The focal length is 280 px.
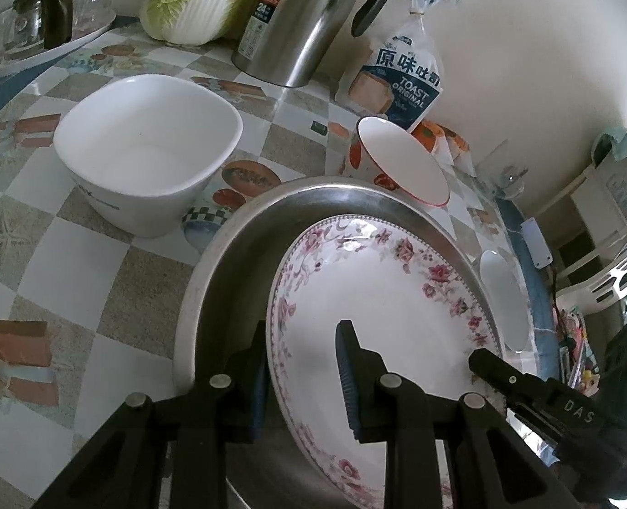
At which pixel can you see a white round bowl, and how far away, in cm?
(503, 300), 27.0 cm

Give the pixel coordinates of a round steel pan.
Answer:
[231,272]

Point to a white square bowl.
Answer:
(145,144)

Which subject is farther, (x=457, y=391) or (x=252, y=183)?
(x=252, y=183)

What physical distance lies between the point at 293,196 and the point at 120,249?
0.116 meters

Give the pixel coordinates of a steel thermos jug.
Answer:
[304,12]

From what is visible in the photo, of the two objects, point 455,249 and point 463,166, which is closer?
point 455,249

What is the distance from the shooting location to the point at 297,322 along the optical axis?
0.144 metres

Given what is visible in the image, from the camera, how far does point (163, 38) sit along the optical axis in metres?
0.262

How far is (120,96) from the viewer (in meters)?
0.137

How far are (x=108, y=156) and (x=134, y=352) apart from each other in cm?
14.2

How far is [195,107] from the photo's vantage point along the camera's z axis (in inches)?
6.48

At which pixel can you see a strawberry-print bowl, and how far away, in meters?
(401,162), 0.284 meters

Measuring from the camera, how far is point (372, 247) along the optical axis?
7.56 inches

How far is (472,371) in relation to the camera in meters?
0.173

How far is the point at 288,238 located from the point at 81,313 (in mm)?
132

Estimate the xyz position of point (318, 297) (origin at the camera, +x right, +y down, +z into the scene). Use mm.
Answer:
(3, 25, 160)

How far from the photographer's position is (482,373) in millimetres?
156

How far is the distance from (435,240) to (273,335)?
16.1 centimetres

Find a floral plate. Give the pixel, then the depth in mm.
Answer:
(396, 300), 196 mm

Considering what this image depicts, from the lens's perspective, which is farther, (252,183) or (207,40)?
(207,40)

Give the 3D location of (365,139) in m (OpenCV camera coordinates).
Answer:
(0.051, -0.112, 0.253)

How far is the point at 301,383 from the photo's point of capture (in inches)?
5.02
